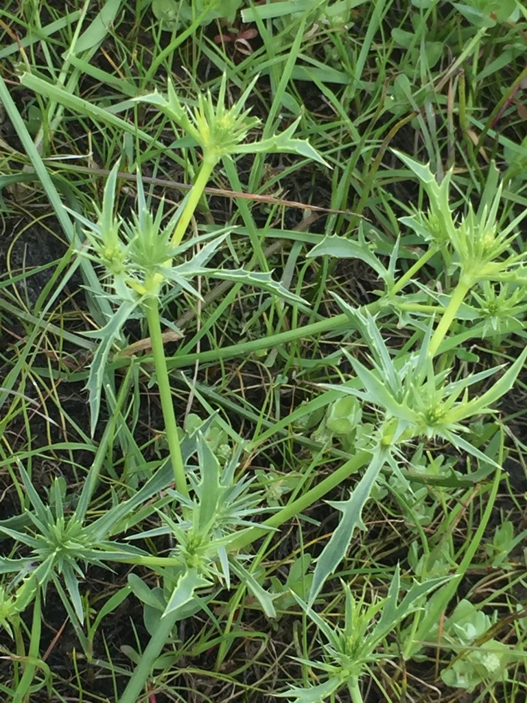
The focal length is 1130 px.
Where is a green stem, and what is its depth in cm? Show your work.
Location: (166, 393)
Edge pixels: (149, 296), (182, 495)
Apparent span = sqrt((182 - 149)^2 + (495 - 296)^2) = 202 px
Physical span ≈ 6.8 cm
Distance from the camera = focal length * physical span / apparent span = 1130 * 6.8 / 202 = 38.0 cm
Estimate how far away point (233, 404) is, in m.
0.478
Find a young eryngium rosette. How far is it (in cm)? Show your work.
Location: (221, 136)
Edge pixels: (138, 99), (315, 150)
Apparent span = sqrt((315 - 138)^2 + (150 - 99)^2) = 184 px
Physical span ≈ 5.9 cm
Distance from the camera = focal length * physical span / apparent span = 1130 * 5.9 / 184 = 36.2 cm
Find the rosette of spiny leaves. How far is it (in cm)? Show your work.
Location: (210, 530)
Edge pixels: (206, 440), (206, 590)
Apparent span = 590 - 440 = 150 px
Physical span ≈ 5.0 cm
Distance from the camera = focal length * physical span / apparent span = 1130 * 5.0 / 150 = 37.7 cm
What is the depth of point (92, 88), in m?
0.494
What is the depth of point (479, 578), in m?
0.494
